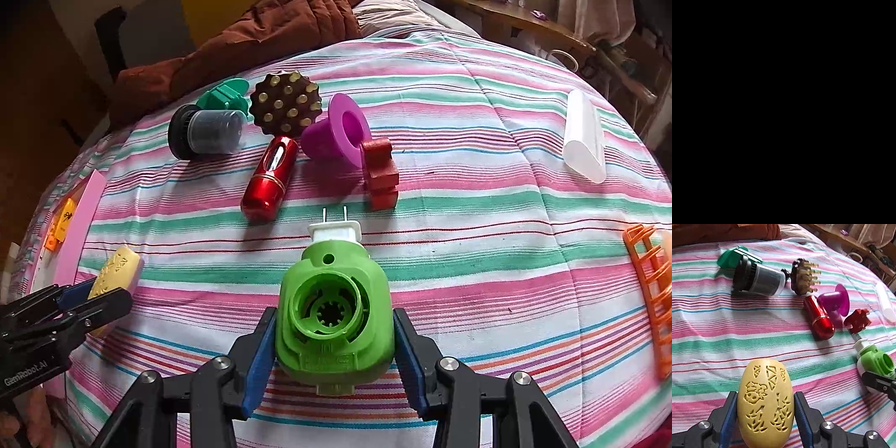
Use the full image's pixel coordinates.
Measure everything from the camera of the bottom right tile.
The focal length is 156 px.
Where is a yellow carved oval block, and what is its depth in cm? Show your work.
Location: (764, 407)
Edge pixels: (736, 406), (794, 406)
Size in the image = 794 - 736 = 58 px
Physical size ~ 4.0 cm
Depth = focal length * physical size / size in the image = 156 * 4.0 / 58 = 10.8 cm
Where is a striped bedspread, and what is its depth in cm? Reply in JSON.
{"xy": [673, 338], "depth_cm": 14.7}
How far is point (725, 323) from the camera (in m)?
0.175
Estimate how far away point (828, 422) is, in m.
0.077
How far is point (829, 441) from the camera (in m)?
0.064
